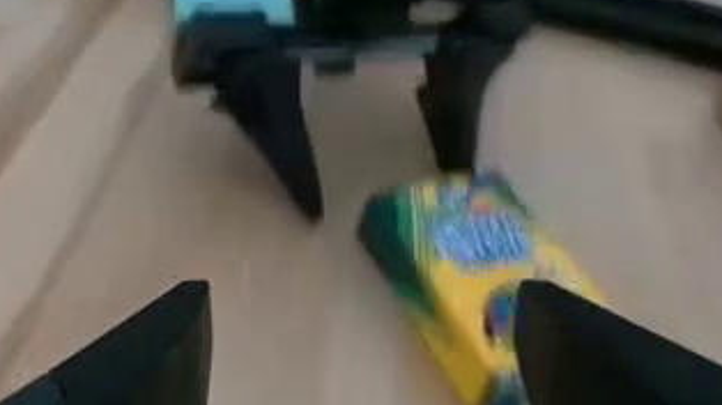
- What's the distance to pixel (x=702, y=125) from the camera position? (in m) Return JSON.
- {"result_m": 0.494}
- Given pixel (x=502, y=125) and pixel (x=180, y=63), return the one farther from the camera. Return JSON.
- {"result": "pixel (x=502, y=125)"}
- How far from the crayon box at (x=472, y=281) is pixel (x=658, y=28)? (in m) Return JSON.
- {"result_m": 0.334}
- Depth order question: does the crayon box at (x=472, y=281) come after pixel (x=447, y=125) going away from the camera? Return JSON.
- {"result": false}
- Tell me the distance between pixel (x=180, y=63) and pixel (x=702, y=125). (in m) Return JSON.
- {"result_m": 0.342}
